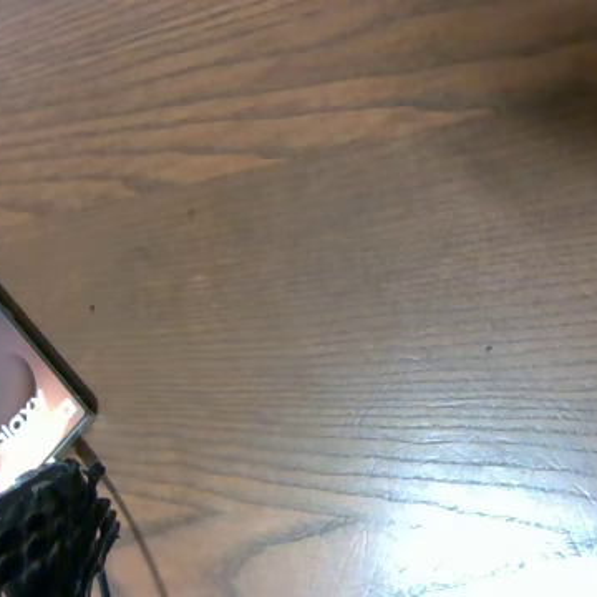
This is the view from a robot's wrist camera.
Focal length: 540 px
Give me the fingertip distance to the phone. Approximately 32.2 centimetres
